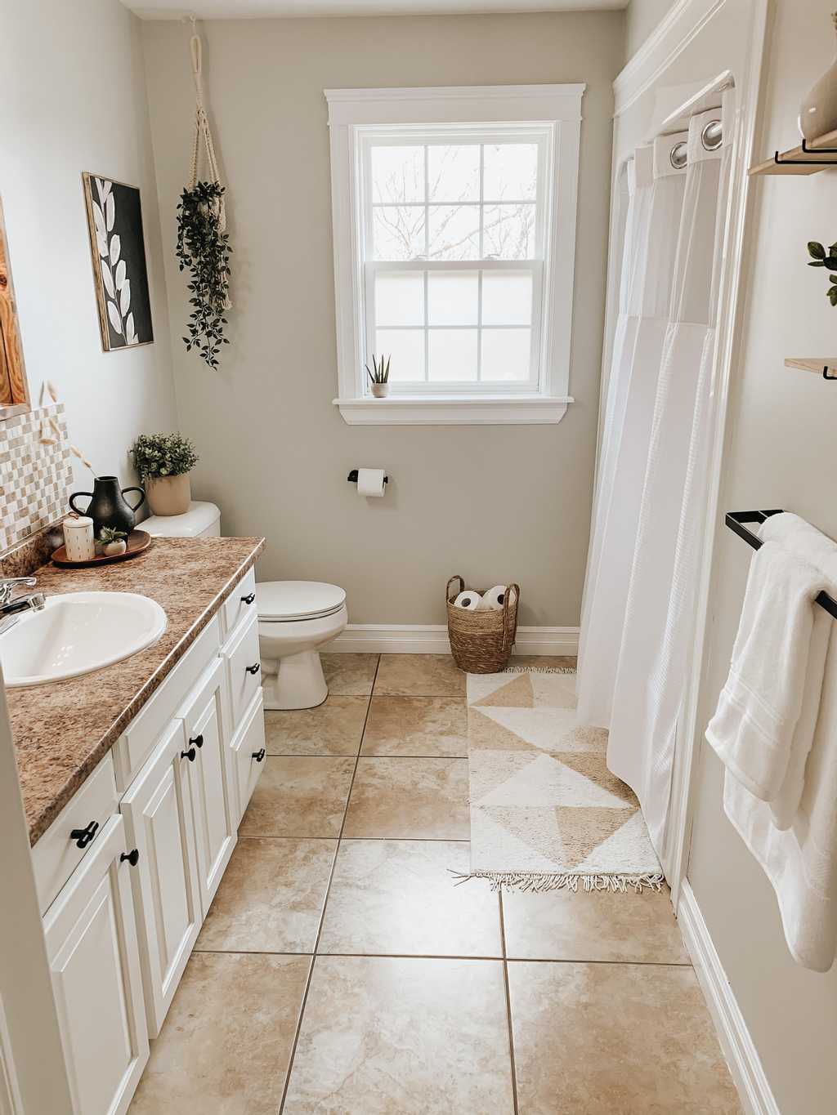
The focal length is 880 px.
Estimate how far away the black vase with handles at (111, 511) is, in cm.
257.6
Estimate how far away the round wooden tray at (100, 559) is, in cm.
253.5
